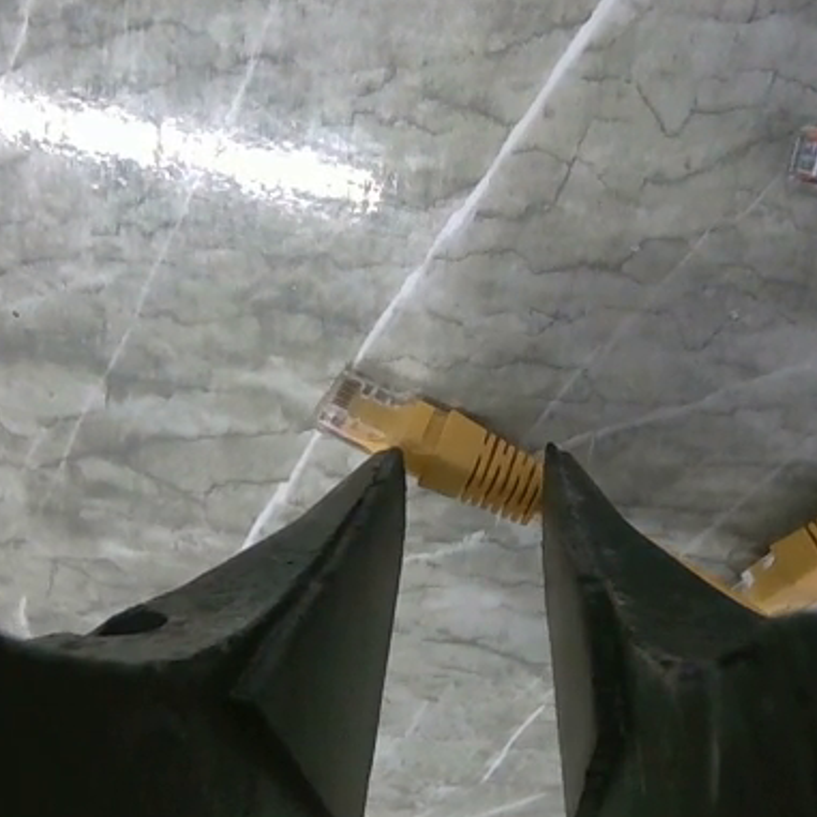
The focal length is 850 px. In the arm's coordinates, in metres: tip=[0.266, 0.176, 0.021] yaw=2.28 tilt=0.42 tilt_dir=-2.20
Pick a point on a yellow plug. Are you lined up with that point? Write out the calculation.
Yellow plug: pixel (425, 440)
Where the gripper would land: (470, 468)
Gap right in the picture ≈ -0.008 m
Gap up in the picture ≈ 0.004 m
Picture right, in the arm's axes = (cos(yaw), sin(yaw)) = (cos(2.28), sin(2.28)) = (-0.651, 0.759)
Picture up, in the arm's axes = (-sin(yaw), cos(yaw)) = (-0.759, -0.651)
Move = gap right × picture right + gap up × picture up = -0.008 × (-0.651, 0.759) + 0.004 × (-0.759, -0.651) = (0.002, -0.009) m
Target = tip + move = (0.266, 0.176) + (0.002, -0.009) = (0.268, 0.167) m
Distance to move = √(0.002² + (-0.009)²) = 0.009 m
Lined up (within 0.02 m)? 0.009 < 0.02, so yes
